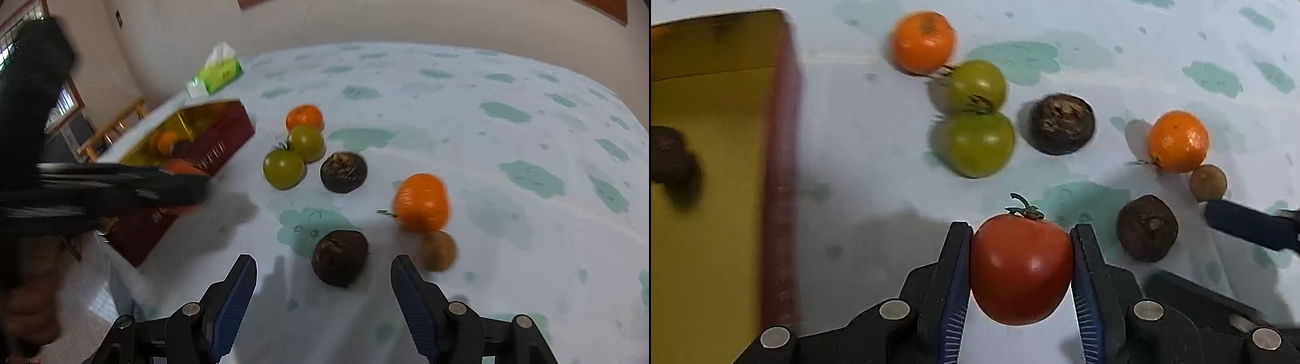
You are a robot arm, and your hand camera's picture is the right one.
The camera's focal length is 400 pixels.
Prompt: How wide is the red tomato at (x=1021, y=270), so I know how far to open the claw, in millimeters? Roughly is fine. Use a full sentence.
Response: Edge to edge, the red tomato at (x=1021, y=270) spans 32 mm.

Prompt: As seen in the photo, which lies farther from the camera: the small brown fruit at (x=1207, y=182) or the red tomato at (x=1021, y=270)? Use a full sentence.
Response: Of the small brown fruit at (x=1207, y=182) and the red tomato at (x=1021, y=270), the more remote from the camera is the small brown fruit.

